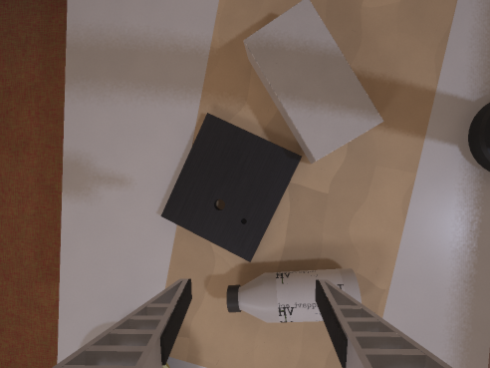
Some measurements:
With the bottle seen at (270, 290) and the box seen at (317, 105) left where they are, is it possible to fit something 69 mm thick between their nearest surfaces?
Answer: yes
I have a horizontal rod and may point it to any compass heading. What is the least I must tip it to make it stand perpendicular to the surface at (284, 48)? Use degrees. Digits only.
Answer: 90
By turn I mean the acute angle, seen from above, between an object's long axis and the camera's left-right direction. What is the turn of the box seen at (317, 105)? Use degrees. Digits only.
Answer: 59
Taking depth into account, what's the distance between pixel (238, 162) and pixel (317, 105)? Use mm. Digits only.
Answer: 110
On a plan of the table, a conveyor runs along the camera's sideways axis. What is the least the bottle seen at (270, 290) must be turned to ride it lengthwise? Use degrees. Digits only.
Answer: 6
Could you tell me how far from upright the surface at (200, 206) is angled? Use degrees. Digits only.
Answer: 90
